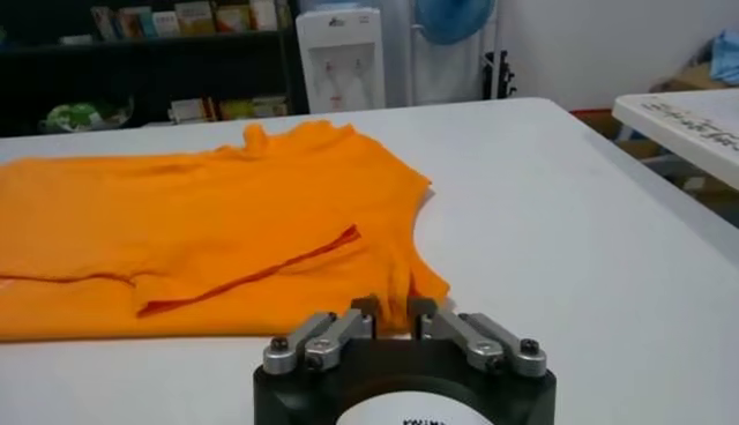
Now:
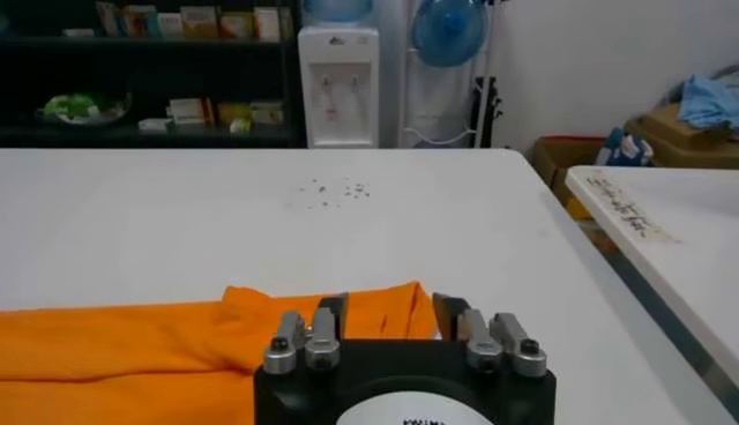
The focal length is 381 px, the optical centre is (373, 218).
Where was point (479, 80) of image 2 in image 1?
[490, 55]
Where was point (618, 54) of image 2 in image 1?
[637, 16]
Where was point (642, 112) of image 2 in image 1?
[667, 77]
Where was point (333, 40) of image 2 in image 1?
[332, 22]
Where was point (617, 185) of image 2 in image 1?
[680, 107]
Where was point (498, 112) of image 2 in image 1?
[511, 88]
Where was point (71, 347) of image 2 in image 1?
[4, 328]
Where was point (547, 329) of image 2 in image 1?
[626, 272]
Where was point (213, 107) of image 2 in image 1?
[214, 107]
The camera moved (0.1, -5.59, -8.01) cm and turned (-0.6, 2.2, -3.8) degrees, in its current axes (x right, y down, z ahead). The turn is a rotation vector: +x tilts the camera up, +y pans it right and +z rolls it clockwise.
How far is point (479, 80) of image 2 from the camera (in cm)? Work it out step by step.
In image 1: (490, 55)
Lens distortion: small
With the camera's turn undone = (490, 55) rotated by (0.6, -2.2, 3.8) degrees = (485, 60)
Disparity in y = 60 − 80 = -20 px
Pixels from centre = 60 − 218 = -158 px
Depth = (focal length × move down − pixels from centre × move ahead) ÷ disparity = (381 × (-5.59) − (-158) × (-8.01)) ÷ (-20) = (-2129.79 − 1265.58) ÷ (-20) = -3395.37 ÷ (-20) = 169.8 cm
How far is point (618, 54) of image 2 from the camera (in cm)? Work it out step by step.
In image 1: (637, 16)
Lens distortion: small
With the camera's turn undone = (637, 16) rotated by (0.6, -2.2, 3.8) degrees = (630, 33)
Disparity in y = 33 − 54 = -21 px
Pixels from centre = 33 − 218 = -185 px
Depth = (focal length × move down − pixels from centre × move ahead) ÷ disparity = (381 × (-5.59) − (-185) × (-8.01)) ÷ (-21) = (-2129.79 − 1481.85) ÷ (-21) = -3611.64 ÷ (-21) = 172.0 cm
